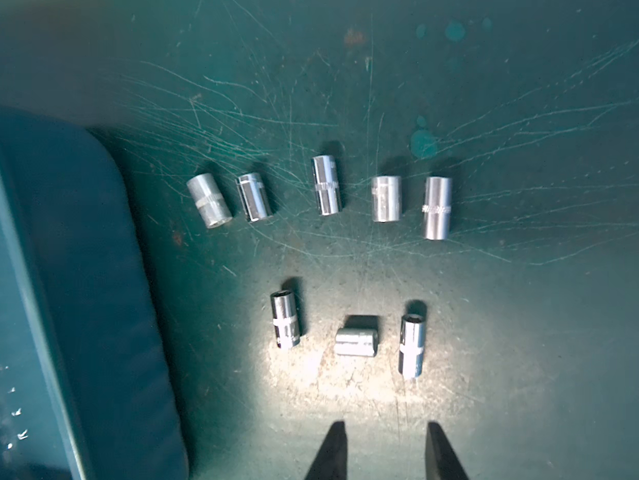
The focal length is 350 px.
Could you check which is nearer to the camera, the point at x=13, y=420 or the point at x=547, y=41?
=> The point at x=547, y=41.
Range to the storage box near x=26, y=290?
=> 14.7cm.
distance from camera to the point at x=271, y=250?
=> 18.6cm.
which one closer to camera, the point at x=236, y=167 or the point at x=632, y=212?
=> The point at x=632, y=212.
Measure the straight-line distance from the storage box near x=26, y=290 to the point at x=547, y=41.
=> 22.2cm.
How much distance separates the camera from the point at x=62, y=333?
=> 15.3cm.
